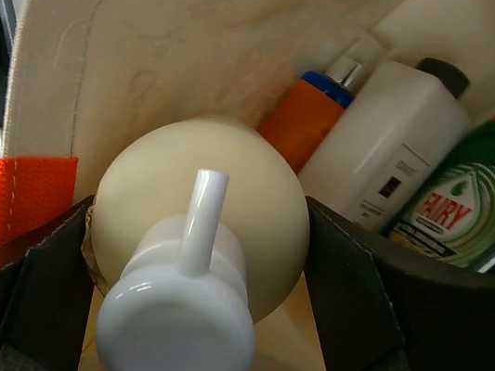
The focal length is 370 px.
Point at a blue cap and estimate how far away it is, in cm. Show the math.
Position in the image: (328, 88)
Edge pixels: (308, 72), (350, 102)
Size in the image = √((350 - 308)² + (102 - 72)²) = 52 px
Physical size ≈ 3.8 cm
Distance = focal length · physical size / size in the image = 370 · 3.8 / 52 = 27.0 cm
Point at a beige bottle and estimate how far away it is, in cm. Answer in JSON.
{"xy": [201, 194], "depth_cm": 8.3}
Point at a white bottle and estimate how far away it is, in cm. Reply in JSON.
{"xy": [396, 153], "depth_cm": 23.7}
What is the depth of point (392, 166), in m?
0.240
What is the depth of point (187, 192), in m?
0.107
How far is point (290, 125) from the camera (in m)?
0.279
